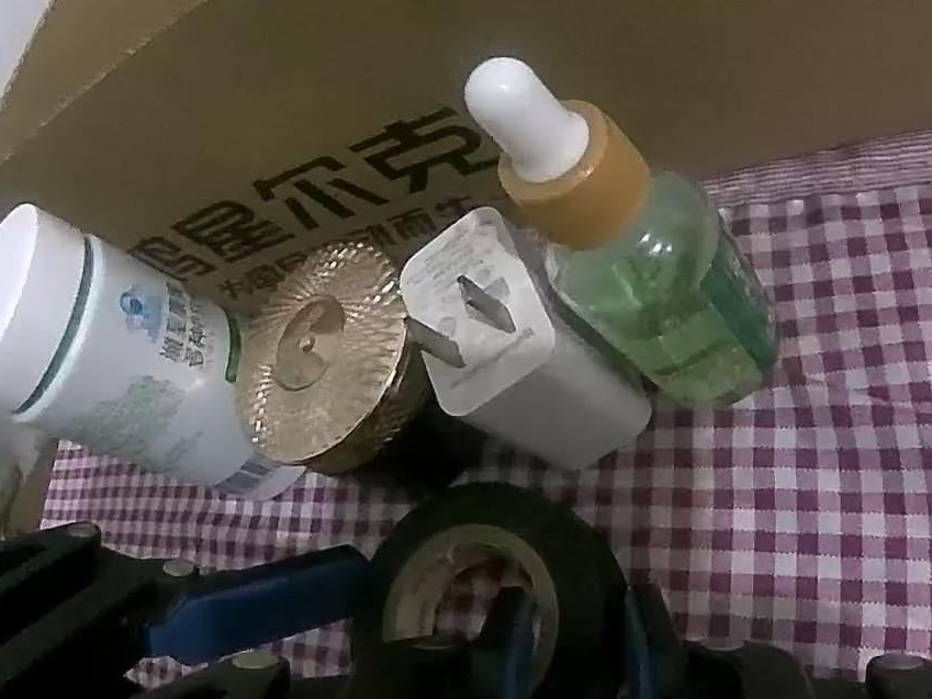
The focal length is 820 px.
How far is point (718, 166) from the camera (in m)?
0.19
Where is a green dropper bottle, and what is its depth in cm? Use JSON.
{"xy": [640, 256], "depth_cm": 12.8}
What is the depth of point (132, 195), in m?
0.19
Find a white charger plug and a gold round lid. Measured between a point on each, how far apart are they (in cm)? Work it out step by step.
White charger plug: at (525, 354), depth ≈ 15.0 cm
Gold round lid: at (327, 360), depth ≈ 17.9 cm
Gap across the image ≈ 4.7 cm
Depth gap = 17.9 − 15.0 = 2.9 cm
Total distance = √(gap across the image² + depth gap²) = √(4.7² + 2.9²) = 5.5 cm
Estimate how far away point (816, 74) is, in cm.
15.7
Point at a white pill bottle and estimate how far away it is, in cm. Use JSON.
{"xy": [102, 354], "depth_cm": 16.7}
